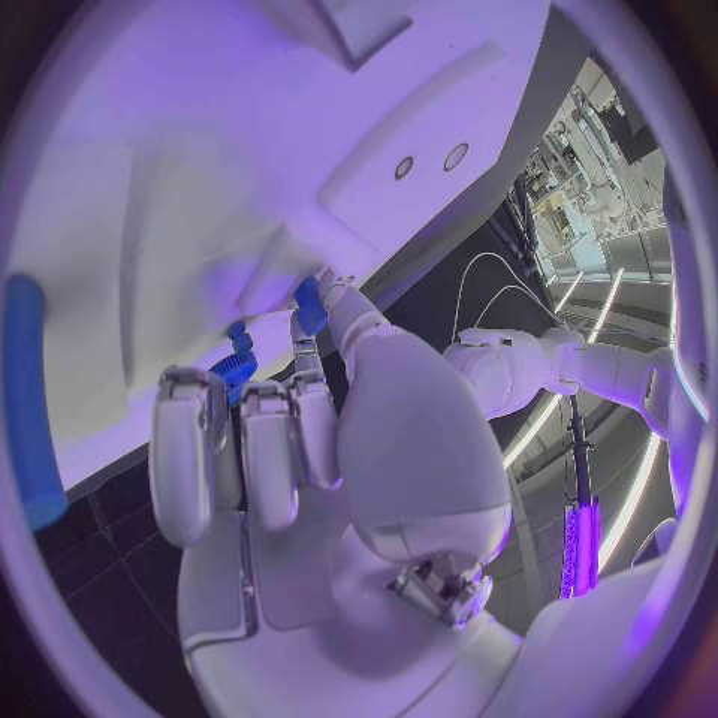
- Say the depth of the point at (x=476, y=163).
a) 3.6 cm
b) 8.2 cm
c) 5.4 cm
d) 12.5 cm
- d
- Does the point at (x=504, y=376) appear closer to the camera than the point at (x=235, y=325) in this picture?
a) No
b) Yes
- a
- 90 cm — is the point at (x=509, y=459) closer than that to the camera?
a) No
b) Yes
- a
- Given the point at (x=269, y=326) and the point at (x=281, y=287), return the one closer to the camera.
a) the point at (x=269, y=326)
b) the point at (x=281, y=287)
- b
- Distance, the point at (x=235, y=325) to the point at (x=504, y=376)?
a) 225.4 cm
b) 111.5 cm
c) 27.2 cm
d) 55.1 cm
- c
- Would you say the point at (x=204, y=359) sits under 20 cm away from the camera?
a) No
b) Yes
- b
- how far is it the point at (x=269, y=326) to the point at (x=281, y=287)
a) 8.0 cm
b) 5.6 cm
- b
